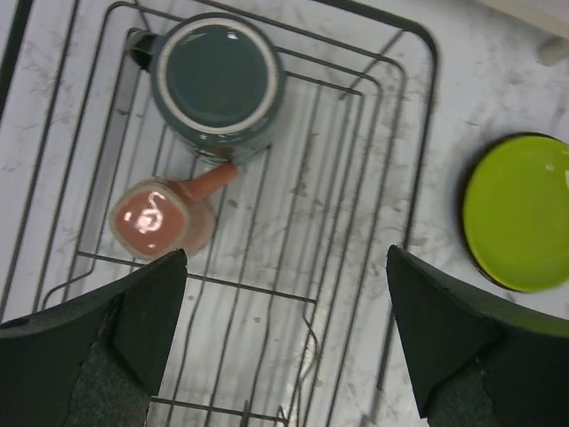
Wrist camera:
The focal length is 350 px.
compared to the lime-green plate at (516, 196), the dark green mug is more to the left in this shot.
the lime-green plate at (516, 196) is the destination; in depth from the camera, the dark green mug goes farther
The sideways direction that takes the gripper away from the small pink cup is right.
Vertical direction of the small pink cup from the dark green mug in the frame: down
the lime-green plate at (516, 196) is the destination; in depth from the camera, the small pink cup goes farther
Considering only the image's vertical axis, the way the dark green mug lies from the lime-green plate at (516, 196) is up.
